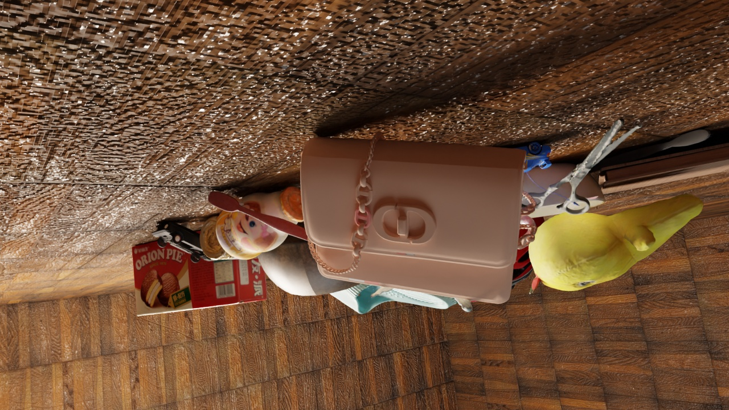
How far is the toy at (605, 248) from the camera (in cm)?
60.8
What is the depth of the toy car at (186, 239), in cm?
68.6
